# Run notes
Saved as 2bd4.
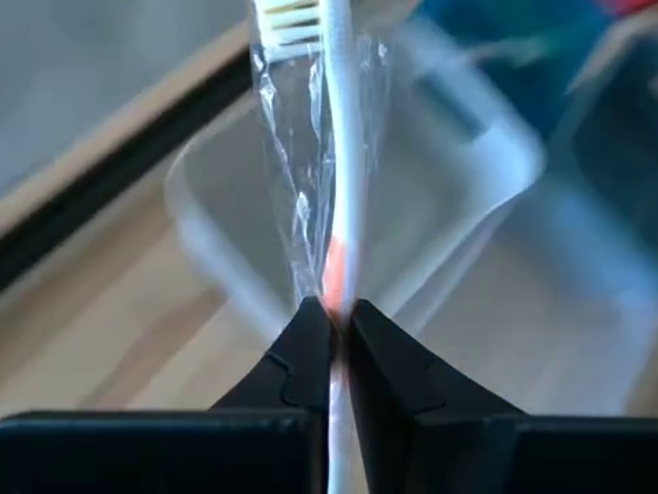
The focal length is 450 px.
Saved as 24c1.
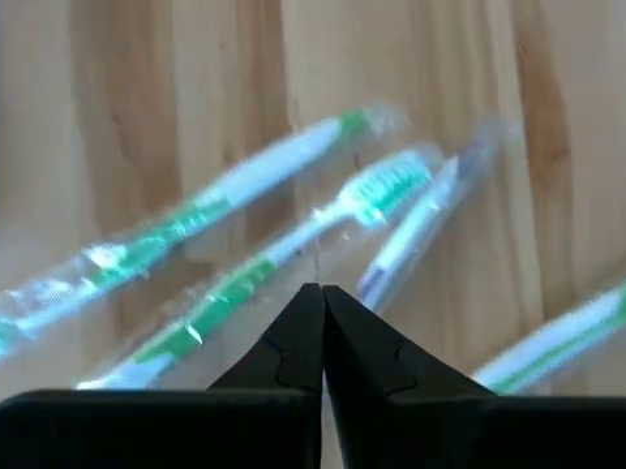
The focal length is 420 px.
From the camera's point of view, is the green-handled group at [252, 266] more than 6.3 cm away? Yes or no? yes
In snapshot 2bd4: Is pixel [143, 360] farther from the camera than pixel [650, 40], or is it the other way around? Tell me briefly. I'd go with pixel [650, 40].
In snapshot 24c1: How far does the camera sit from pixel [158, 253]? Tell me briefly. 15.1 cm, roughly.
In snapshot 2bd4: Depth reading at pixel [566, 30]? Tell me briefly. That's 42.1 cm.
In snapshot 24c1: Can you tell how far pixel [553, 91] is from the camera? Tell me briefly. I'd estimate 16.2 cm.
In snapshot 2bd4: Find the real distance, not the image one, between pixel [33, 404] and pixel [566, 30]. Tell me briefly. My estimate is 52.5 cm.
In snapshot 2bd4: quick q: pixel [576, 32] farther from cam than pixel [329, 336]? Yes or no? yes
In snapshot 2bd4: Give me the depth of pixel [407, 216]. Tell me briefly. About 36.1 cm.
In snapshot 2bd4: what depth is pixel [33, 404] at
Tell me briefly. Estimated at 26.5 cm.
